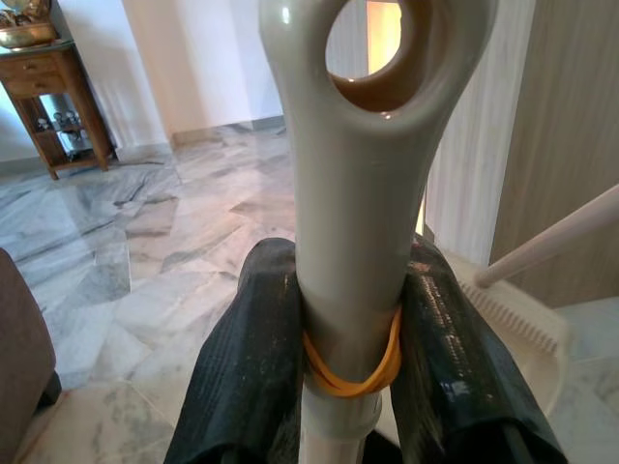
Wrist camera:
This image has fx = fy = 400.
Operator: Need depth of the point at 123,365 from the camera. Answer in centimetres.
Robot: 108.4 cm
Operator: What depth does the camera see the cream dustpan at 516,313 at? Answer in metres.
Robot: 0.420 m
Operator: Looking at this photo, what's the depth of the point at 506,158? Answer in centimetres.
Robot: 82.8 cm
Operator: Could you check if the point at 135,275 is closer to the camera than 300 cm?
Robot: Yes
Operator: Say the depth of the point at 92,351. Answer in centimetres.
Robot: 114.4 cm
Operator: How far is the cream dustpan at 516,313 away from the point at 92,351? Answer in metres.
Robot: 1.155 m
